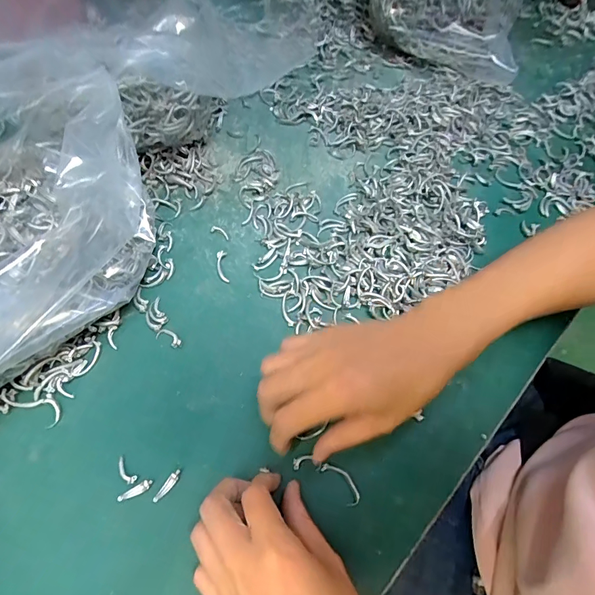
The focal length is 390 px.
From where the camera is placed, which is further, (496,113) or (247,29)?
(247,29)

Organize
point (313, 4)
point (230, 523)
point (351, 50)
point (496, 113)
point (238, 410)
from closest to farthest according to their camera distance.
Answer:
point (230, 523), point (238, 410), point (496, 113), point (351, 50), point (313, 4)

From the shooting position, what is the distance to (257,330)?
32.0 cm

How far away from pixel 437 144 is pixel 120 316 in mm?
365

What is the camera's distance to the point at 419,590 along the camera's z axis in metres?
0.325

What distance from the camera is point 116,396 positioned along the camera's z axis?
0.946ft

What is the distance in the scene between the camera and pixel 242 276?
34.3cm

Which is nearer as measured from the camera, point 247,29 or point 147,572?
point 147,572

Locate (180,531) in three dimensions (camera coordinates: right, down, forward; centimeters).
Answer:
(-7.6, 15.2, 25.0)

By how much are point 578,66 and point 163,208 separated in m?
0.587

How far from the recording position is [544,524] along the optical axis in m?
0.269

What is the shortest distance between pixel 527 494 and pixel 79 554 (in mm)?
323

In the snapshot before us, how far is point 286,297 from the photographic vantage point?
334 mm

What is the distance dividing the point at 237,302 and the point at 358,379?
0.150 metres

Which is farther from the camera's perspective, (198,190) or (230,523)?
(198,190)

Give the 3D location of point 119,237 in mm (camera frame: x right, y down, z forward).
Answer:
(-146, -49, 316)

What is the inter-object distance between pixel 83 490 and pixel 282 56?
20.55 inches

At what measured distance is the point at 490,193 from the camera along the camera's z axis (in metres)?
0.405

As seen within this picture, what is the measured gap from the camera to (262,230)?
0.367 m

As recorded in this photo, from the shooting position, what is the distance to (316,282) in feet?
1.113

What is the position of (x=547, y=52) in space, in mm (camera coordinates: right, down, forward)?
(354, -347, 545)

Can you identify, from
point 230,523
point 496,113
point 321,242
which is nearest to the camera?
point 230,523

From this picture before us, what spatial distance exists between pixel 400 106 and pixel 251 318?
0.314 meters
